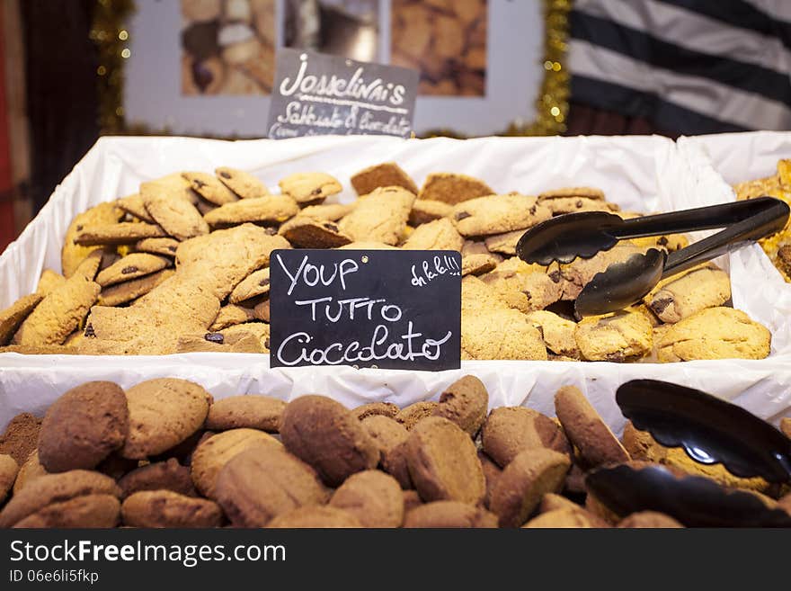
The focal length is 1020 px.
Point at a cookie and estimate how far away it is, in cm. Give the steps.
Location: (713, 336)
Edge pixels: (659, 347), (767, 336)
Apparent span = √((767 − 659)² + (347 − 336)²) = 109 px
Real span ≈ 6.2 cm
Distance from the camera = focal length × real span ÷ apparent span = 1020 × 6.2 ÷ 109 = 58.0 cm
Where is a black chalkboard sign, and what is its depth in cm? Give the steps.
Location: (365, 308)
Edge pixels: (270, 307), (460, 310)
Apparent span = √((460 − 270)² + (310 − 307)²) = 190 px
Real span ≈ 10.2 cm
Distance from the camera = focal length × real span ÷ apparent span = 1020 × 10.2 ÷ 190 = 54.8 cm
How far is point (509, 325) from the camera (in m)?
0.59
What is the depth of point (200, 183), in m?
0.72
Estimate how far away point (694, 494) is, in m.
0.41
